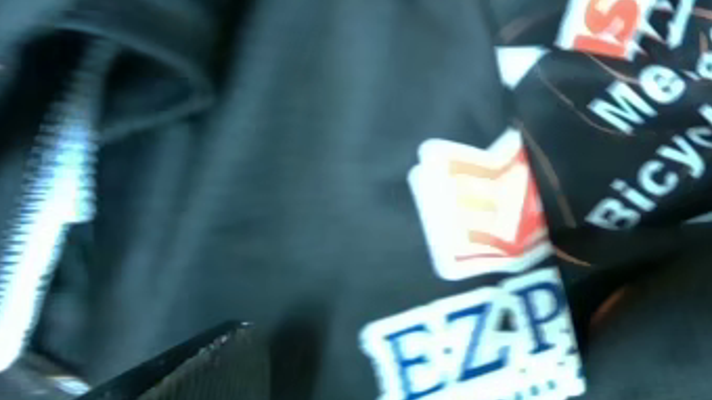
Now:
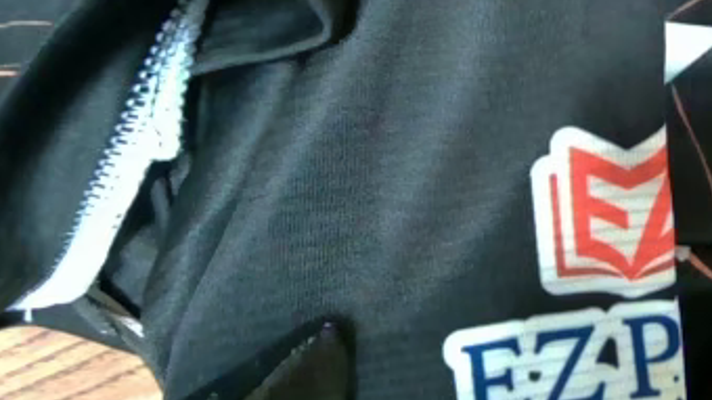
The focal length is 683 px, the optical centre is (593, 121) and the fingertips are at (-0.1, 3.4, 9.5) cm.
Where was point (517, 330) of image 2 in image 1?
[423, 315]
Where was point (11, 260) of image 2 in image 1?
out of view
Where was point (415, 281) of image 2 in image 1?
[330, 287]
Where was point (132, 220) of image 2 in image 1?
[56, 282]
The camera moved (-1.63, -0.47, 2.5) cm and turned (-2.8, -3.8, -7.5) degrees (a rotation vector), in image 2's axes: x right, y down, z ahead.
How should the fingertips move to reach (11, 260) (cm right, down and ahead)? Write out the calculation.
Match in image 1: out of view, so can't triangulate
Estimated depth ≈ 11.1 cm
Right of the camera = (x − centre x) × depth / focal length = (11 − 593) × 11.1 / 683 = -9.5 cm
Down from the camera = (y − centre y) × depth / focal length = (260 − 121) × 11.1 / 683 = 2.3 cm
From the fingertips = (right, down, depth) − fingertips = (-9.5, 2.3, 11.1) − (-0.1, 3.4, 9.5) = (-9.4, -1.1, 1.6) cm
Between the fingers? no
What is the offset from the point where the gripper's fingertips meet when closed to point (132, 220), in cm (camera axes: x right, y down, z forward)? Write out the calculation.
Match in image 1: (56, 282)
Lens distortion: small
With the camera's turn undone = (56, 282) rotated by (2.8, 3.8, 7.5) degrees = (116, 176)
Disparity in y = 176 − 220 = -44 px
Pixels from centre = 176 − 121 = 55 px
Depth = (focal length × move down − pixels from centre × move ahead) / disparity = (683 × (-0.47) − 55 × 2.5) / (-44) = (-321.01 − 137.5) / (-44) = -458.51 / (-44) = 10.4 cm
Right of the camera = (x − centre x) × depth / focal length = (132 − 593) × 10.4 / 683 = -7.0 cm
Down from the camera = (y − centre y) × depth / focal length = (220 − 121) × 10.4 / 683 = 1.5 cm
From the fingertips = (right, down, depth) − fingertips = (-7.0, 1.5, 10.4) − (-0.1, 3.4, 9.5) = (-6.9, -1.9, 0.9) cm
Between the fingers? no
